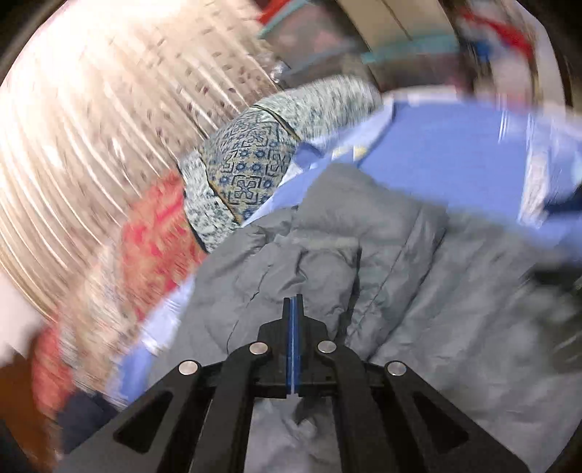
Prompt: Work out how far the spot at (285, 172) is from the camera's viewpoint.
1. 472 millimetres 2. 1005 millimetres
Response: 1

Prompt: Taking depth into account, what's the distance between the grey padded jacket at (327, 255) and the blue bedsheet at (437, 153)?
1. 149 millimetres 2. 536 millimetres 3. 79 millimetres 4. 283 millimetres
Response: 4

Prompt: Which of the spot at (293, 352) and the spot at (135, 190) is the camera farther from?
1. the spot at (135, 190) 2. the spot at (293, 352)
Response: 1

Prompt: The blue bedsheet at (437, 153) — depth?
1. 183 millimetres 2. 476 millimetres 3. 295 millimetres 4. 114 millimetres
Response: 3

Prompt: If I'm looking through this camera, how far away is the grey padded jacket at (327, 255)?
1. 601 millimetres 2. 209 millimetres 3. 123 millimetres 4. 354 millimetres
Response: 2

